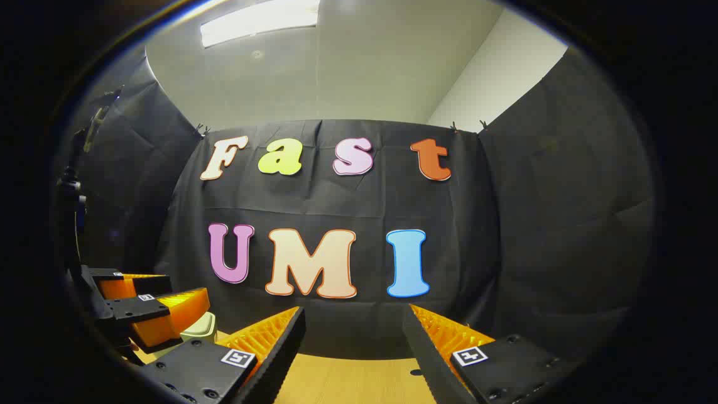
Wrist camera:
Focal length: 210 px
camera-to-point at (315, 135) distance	117.0 centimetres
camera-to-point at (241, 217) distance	88.3 centimetres
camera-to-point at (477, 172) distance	106.1 centimetres
